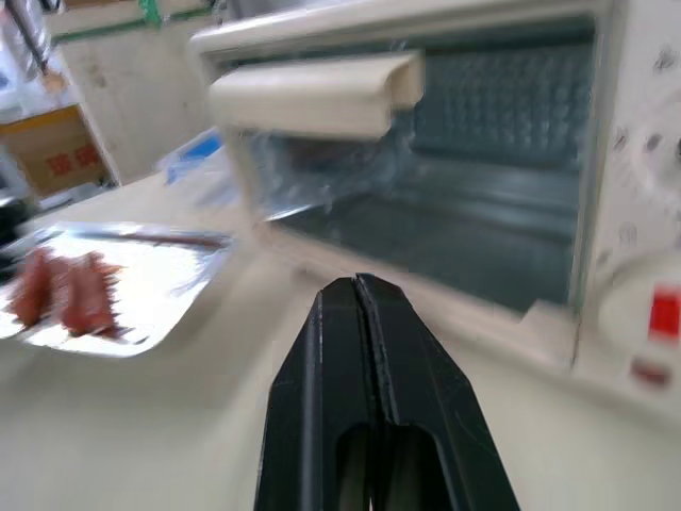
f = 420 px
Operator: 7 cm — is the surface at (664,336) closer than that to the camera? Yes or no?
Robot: No.
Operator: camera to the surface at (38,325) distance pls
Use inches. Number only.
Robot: 12.1
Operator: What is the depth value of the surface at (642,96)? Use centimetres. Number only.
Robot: 14.4
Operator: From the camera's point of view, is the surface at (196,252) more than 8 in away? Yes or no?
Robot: Yes.
